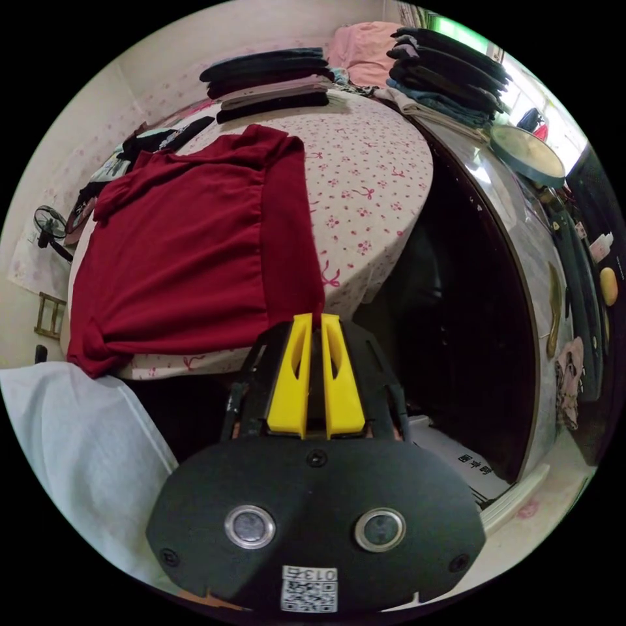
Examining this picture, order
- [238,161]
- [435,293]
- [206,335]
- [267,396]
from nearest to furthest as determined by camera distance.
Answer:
[267,396] → [206,335] → [238,161] → [435,293]

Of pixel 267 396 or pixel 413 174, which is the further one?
pixel 413 174

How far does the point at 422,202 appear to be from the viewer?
0.208m

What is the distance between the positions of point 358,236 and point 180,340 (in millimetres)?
235

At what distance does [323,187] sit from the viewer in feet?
0.713

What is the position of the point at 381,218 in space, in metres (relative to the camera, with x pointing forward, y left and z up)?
(0.201, -0.085, 0.125)

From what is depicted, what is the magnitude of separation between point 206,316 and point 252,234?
105 millimetres

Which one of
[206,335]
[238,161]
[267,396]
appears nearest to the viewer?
[267,396]

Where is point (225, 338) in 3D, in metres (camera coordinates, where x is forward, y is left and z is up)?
(0.171, 0.090, -0.021)

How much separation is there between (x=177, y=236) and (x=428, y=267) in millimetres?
730

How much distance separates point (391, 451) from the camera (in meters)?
0.044

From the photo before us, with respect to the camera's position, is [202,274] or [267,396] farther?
[202,274]

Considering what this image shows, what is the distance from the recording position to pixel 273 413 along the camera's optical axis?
0.062m

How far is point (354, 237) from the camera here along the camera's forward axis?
0.197 m

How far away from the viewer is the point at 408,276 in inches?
27.12

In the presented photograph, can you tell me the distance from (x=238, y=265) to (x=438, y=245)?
2.057 feet

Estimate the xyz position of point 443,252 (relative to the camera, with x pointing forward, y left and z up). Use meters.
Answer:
(0.485, -0.423, 0.211)

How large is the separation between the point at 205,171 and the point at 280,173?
147 mm

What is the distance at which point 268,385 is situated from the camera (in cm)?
7.2

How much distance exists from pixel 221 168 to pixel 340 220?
0.223m

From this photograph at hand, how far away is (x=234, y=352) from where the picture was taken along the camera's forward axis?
175mm

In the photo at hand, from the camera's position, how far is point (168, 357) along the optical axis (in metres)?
0.175
